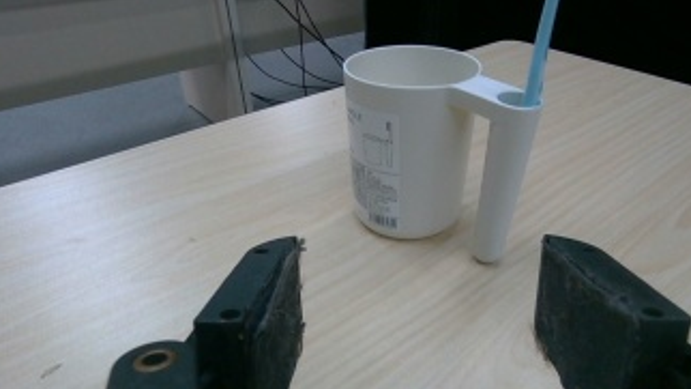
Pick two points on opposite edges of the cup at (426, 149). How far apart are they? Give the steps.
Real size ~ 11.7 cm
Opposite edges: (403, 238), (452, 51)
Size in pixels = sqrt((452 - 403)**2 + (238 - 51)**2) = 193 px
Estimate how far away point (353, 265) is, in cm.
26.8
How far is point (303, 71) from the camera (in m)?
2.110
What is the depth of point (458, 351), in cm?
22.2
